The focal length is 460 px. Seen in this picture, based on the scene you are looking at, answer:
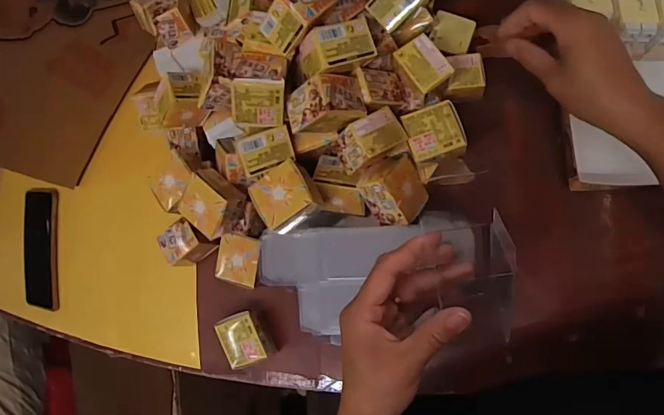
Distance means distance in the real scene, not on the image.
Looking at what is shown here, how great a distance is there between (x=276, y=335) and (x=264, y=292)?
4.7 cm

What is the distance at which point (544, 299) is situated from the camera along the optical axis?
1.383 ft

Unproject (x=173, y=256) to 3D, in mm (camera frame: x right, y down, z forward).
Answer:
(-169, 55, 465)

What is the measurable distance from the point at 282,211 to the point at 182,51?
219 millimetres

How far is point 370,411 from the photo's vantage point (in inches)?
12.18

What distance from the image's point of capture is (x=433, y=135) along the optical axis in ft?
1.292

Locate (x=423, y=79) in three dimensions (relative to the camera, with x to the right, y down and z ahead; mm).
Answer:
(76, -108, 371)

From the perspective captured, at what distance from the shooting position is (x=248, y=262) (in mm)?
458

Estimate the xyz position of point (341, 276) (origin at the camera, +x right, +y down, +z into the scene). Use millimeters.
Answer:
(7, 61, 409)

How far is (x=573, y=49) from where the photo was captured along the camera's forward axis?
0.280m

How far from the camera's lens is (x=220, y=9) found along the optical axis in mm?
456

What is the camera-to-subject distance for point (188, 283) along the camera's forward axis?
0.511m

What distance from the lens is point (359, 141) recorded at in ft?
1.246

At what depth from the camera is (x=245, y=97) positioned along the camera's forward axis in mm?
369
